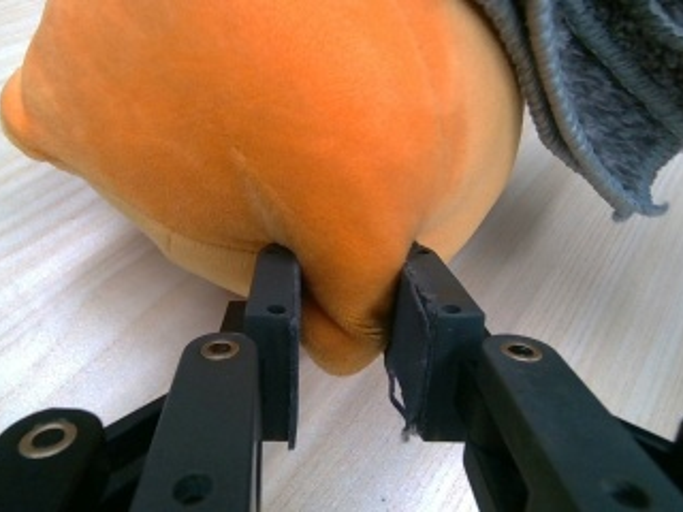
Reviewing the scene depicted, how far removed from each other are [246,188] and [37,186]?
11.9cm

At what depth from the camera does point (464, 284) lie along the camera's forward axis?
181mm

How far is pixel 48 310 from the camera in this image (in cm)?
13.4

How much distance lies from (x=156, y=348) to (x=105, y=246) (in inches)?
1.66

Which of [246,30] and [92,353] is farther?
[92,353]

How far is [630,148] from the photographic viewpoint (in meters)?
0.143

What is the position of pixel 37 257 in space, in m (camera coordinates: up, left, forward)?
(0.000, 0.099, 0.142)

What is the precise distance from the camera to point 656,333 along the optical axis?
7.48 inches

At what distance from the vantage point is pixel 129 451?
0.200ft

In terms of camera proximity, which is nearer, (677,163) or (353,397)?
(353,397)

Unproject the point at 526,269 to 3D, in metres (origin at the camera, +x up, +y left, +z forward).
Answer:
(-0.006, -0.074, 0.193)

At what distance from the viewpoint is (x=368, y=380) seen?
0.490 ft

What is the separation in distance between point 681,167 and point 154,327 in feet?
0.909

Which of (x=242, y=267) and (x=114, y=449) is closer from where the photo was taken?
(x=114, y=449)

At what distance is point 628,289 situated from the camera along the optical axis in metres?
0.200

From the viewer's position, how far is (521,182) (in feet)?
0.732

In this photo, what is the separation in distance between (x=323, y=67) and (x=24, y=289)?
0.387 ft
